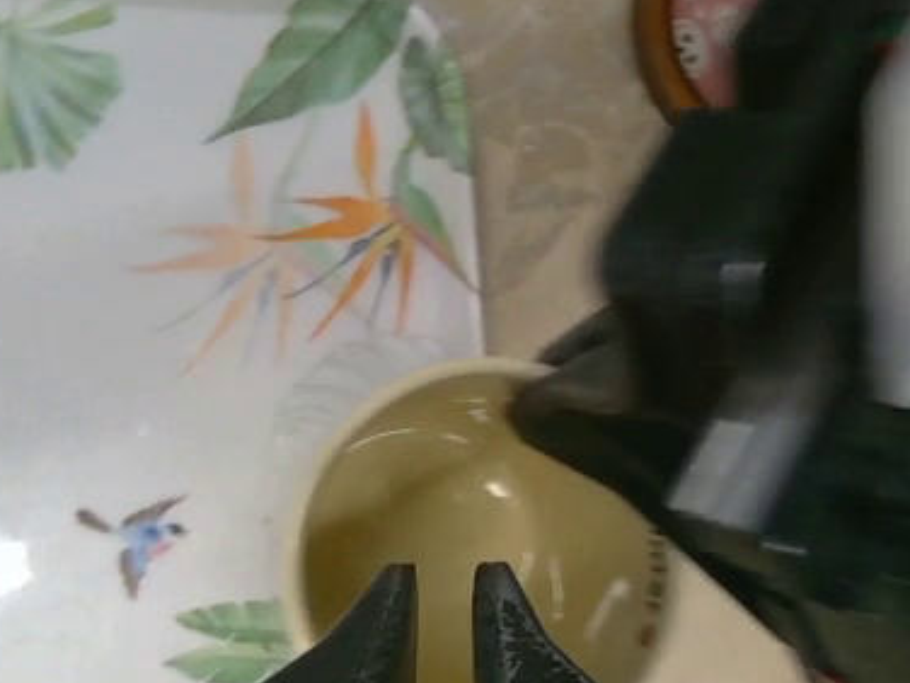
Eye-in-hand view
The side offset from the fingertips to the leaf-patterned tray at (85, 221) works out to 11.5 centimetres left.
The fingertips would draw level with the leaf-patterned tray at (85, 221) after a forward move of 15.5 centimetres.
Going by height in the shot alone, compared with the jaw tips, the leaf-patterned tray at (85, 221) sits higher.
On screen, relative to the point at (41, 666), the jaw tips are higher.
